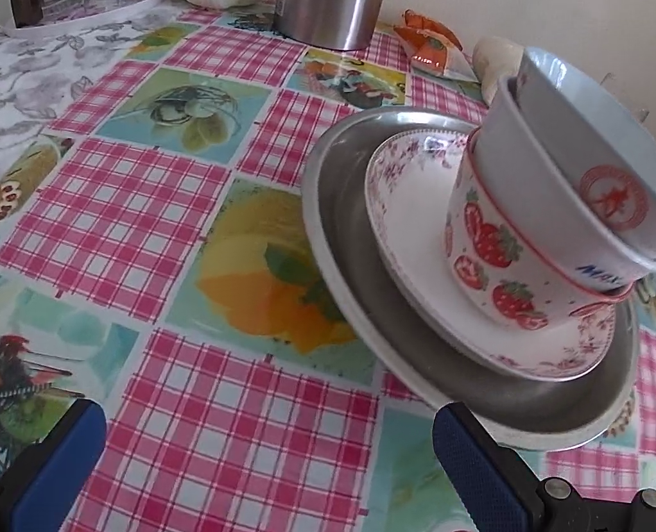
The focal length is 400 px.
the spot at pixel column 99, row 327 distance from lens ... 0.18m.
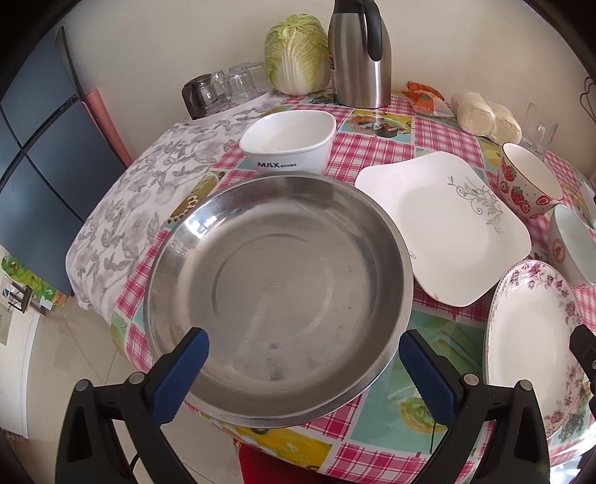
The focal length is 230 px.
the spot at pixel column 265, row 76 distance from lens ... 0.44m.
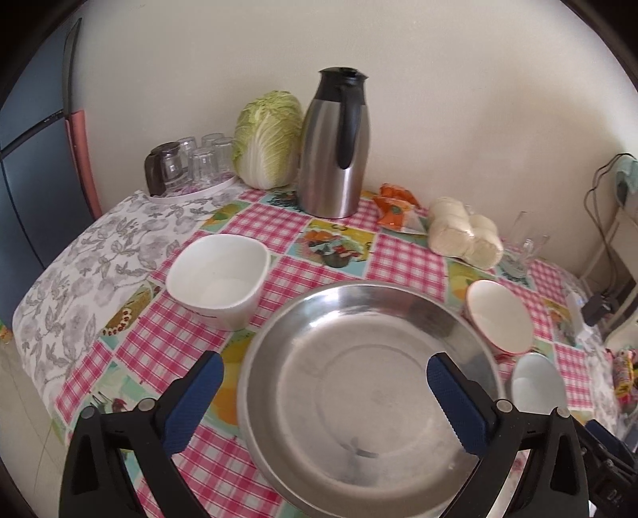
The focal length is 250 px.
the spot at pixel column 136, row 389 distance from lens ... 0.19m.
